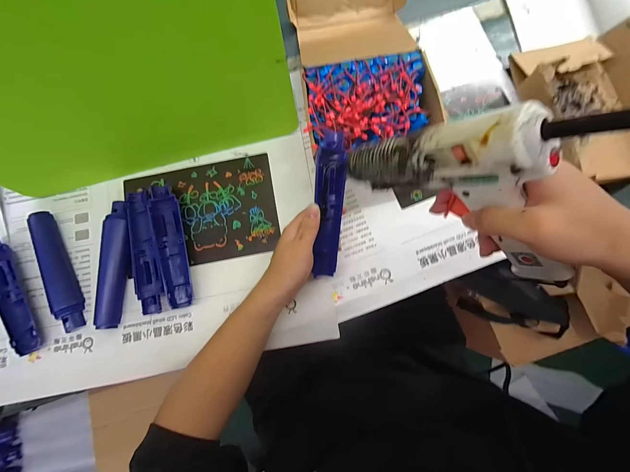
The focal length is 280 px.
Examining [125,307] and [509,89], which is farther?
[509,89]

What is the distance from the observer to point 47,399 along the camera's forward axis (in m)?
0.343

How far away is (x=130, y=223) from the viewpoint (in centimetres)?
38.5

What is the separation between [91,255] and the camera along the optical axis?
0.385 meters

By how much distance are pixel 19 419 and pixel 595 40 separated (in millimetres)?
1107

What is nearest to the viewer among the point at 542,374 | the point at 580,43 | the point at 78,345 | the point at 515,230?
the point at 515,230

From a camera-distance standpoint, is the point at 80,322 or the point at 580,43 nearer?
the point at 80,322

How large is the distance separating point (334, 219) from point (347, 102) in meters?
0.150

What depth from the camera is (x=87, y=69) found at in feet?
1.250

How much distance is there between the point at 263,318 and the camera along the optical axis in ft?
1.012

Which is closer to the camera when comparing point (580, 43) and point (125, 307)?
point (125, 307)

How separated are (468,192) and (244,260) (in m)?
0.276

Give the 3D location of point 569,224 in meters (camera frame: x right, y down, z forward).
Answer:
(0.159, -0.007, 0.177)

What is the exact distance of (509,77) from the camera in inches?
16.46

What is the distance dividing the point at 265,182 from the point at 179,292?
0.186 meters

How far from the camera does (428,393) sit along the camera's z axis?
40.3 cm

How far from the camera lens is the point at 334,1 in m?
0.444

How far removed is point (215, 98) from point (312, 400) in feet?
1.932

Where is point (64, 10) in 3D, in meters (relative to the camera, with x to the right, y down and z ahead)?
(-0.308, -0.277, 0.346)

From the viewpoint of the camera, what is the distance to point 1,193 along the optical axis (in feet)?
1.299

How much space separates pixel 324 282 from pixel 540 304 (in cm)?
65.2

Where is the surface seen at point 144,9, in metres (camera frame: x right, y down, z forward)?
(-0.270, -0.358, 0.446)

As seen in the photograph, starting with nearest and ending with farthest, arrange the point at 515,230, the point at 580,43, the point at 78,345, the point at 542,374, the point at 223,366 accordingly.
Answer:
1. the point at 515,230
2. the point at 223,366
3. the point at 78,345
4. the point at 580,43
5. the point at 542,374
